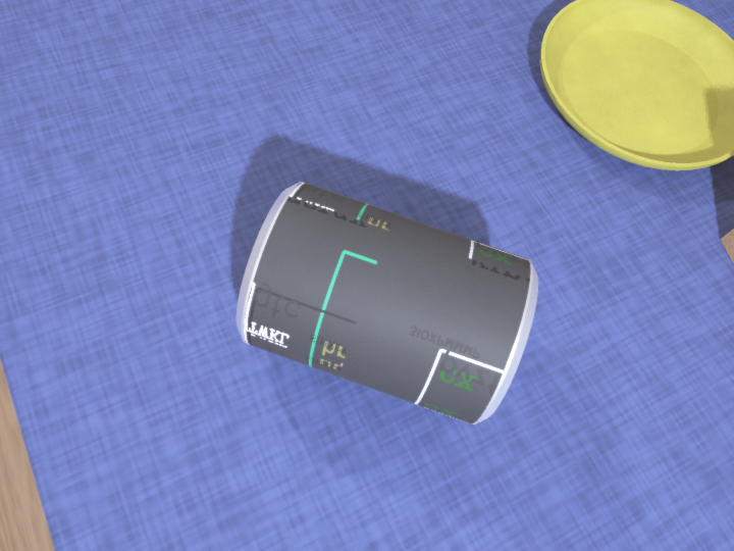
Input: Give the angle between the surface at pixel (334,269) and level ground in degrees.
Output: 16 degrees
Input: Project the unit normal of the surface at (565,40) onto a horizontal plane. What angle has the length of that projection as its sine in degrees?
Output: 25 degrees
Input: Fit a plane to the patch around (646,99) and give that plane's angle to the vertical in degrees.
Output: 90 degrees
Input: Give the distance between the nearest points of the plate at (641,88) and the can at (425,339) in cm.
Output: 11.2 centimetres
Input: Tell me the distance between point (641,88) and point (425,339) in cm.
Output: 25.4 centimetres
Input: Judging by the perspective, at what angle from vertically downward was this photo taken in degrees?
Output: 26 degrees
